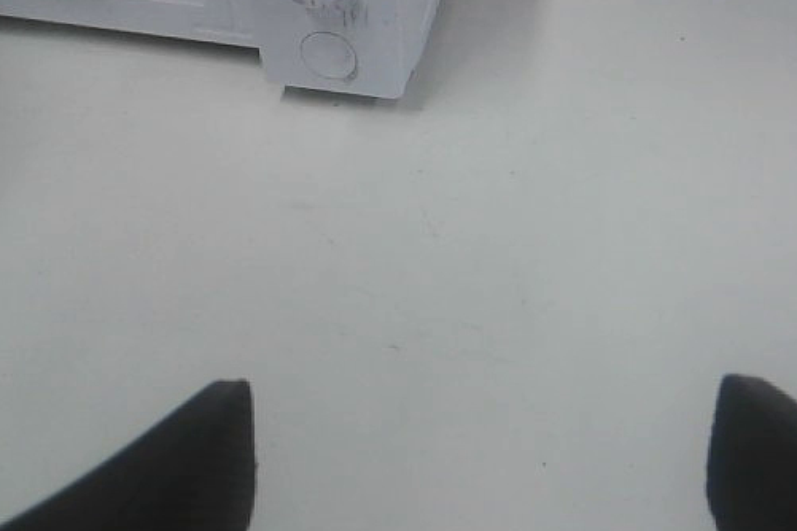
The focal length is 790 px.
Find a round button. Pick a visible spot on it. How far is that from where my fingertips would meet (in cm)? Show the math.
Where the fingertips would meet: at (485, 435), depth ~ 12.0 cm
Round button: at (330, 56), depth ~ 50.1 cm
Ahead = object depth - fingertip depth = 50.1 - 12.0 = 38.1 cm
Right of the fingertips ~ -9.7 cm
Down from the fingertips ~ -14.0 cm
Straight-line distance = sqrt(ahead**2 + right**2 + down**2) = sqrt(38.1**2 + (-9.7)**2 + (-14.0)**2) = 41.7 cm
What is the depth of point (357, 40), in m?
0.49
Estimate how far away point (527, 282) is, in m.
0.45
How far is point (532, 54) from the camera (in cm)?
58.4
